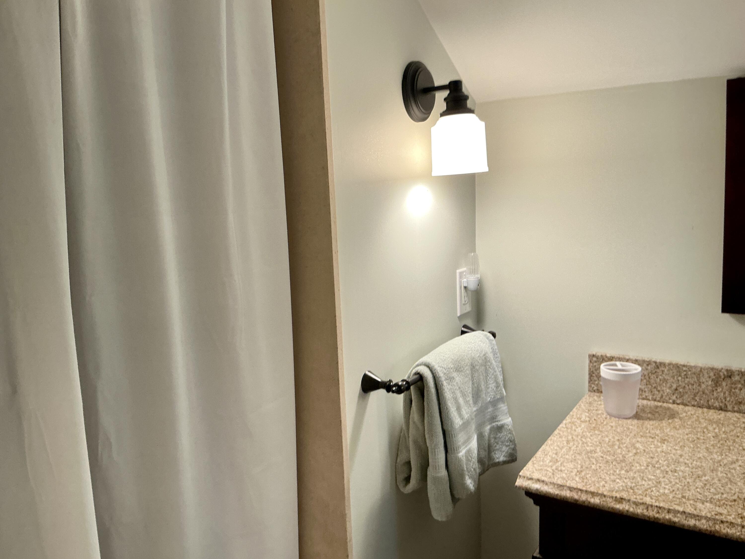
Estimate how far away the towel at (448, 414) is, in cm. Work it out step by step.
Edges: (449, 340), (448, 518)
Physical size ≈ 40.7 cm
Apparent size = √((449 - 448)² + (518 - 340)²) = 178 px
Focal length ≈ 600 px
Distance = focal length × physical size / apparent size = 600 × 40.7 / 178 = 137.2 cm
